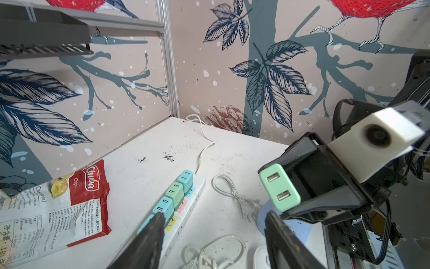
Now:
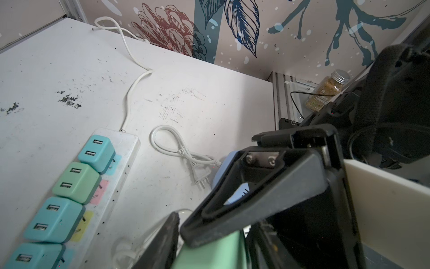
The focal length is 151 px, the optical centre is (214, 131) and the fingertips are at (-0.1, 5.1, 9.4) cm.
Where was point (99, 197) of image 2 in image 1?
[181, 209]
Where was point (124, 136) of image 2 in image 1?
[197, 176]
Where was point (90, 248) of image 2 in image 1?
[173, 239]
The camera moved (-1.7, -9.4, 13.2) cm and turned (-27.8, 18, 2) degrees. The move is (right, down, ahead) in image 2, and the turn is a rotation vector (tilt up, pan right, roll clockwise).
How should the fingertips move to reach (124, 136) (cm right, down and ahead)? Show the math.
Same point in image 1: (197, 176)
Lens distortion: small, but non-square pixels can throw off triangulation
Depth by eye ≈ 28.4 cm
Right of the camera = (x - centre x) × depth / focal length = (124 - 214) × 28.4 / 151 = -16.9 cm
Down from the camera = (y - centre y) × depth / focal length = (136 - 131) × 28.4 / 151 = 0.9 cm
From the fingertips = (right, down, depth) - fingertips = (-16.9, 0.9, 28.4) - (-0.1, 5.1, 9.4) = (-16.8, -4.2, 19.0) cm
Between the fingers? no
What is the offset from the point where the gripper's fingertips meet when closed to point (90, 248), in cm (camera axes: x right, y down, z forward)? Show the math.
Same point in image 1: (173, 239)
Lens distortion: small
Corrected for the turn = (173, 239) rotated by (27.8, -18, -2) degrees = (132, 160)
Disparity in y = 160 - 248 = -88 px
Pixels from centre = 160 - 131 = 29 px
Depth = (focal length × move down - pixels from centre × move ahead) / disparity = (151 × (-9.4) - 29 × 13.2) / (-88) = (-1419.4 - 382.8) / (-88) = -1802.2 / (-88) = 20.5 cm
Right of the camera ≈ -16.8 cm
Down from the camera ≈ 14.9 cm
From the fingertips = (right, down, depth) - fingertips = (-16.8, 14.9, 20.5) - (-0.1, 5.1, 9.4) = (-16.7, 9.8, 11.1) cm
Between the fingers? no
